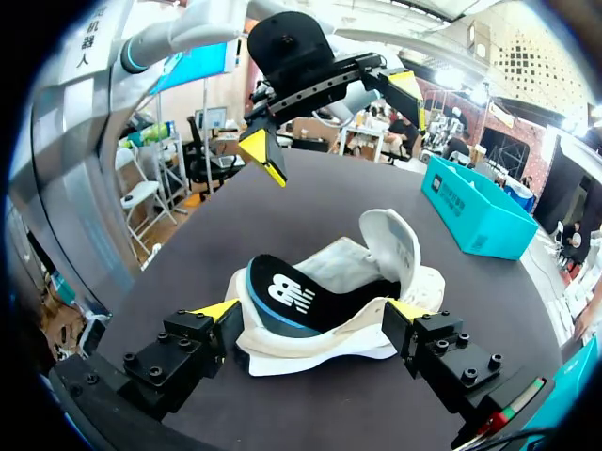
### I need to know if pixel <197, 123> is closer than 4.8 ft to the camera. Format: JSON
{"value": false}

### depth from camera for the sneaker seen at <377, 243>
(in feet) Format: JSON
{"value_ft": 0.6}

### How far away from the viewer does pixel <404, 147> sit (feet)? Format: JSON
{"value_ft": 8.8}

### what depth is pixel <327, 147> at
(in feet) Format: JSON
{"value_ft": 8.0}

### How far into the scene is pixel <146, 190>, counting from the camera (feet)? Format: JSON
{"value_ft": 3.6}

### depth of pixel <163, 330>
(in feet) Format: JSON
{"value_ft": 0.6}

### Camera-to-pixel <191, 143> range (feet)? Format: JSON
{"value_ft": 6.6}

### Guess how far pixel <314, 131> is from the lens. (in feet) Format: JSON
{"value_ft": 7.9}

